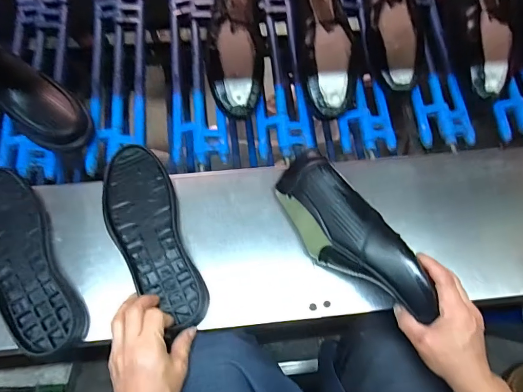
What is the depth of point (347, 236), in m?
0.444
